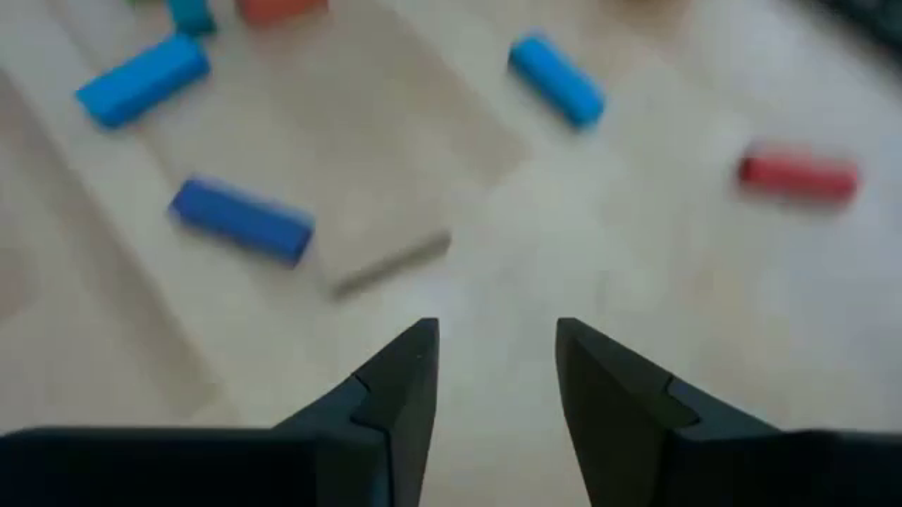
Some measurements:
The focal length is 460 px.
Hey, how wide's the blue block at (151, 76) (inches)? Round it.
It measures about 1 inch.

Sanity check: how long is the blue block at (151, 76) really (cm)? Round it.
It measures roughly 8 centimeters.

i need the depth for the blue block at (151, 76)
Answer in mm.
Somewhere near 283 millimeters.

